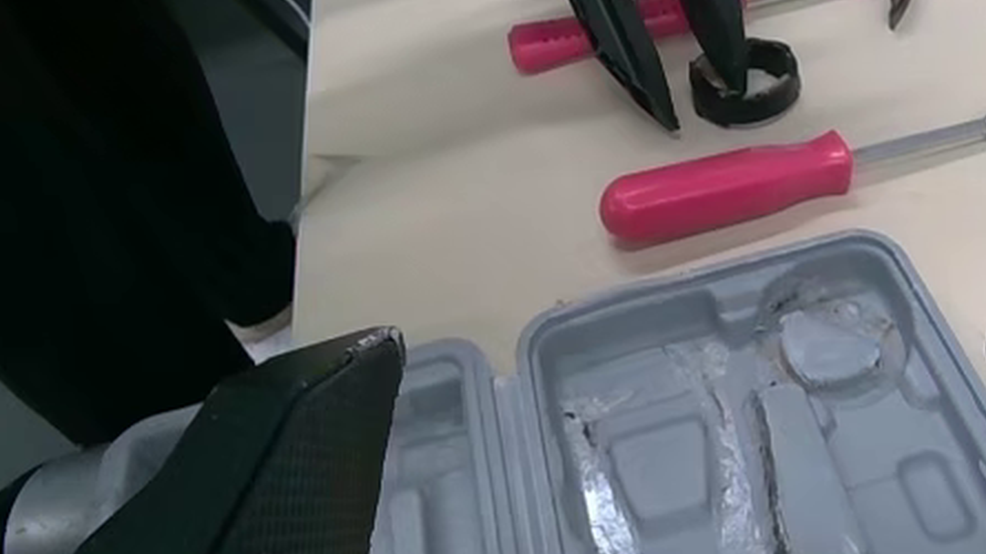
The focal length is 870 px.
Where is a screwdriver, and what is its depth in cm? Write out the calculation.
Location: (681, 200)
Edges: (834, 131), (848, 189)
Span in the image = √((848 - 834)² + (189 - 131)²) = 60 px
True span ≈ 2.1 cm
Distance = focal length · true span / span in the image = 870 · 2.1 / 60 = 30.4 cm
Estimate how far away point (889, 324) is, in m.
0.262
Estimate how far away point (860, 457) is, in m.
0.236
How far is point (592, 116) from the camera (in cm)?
35.8
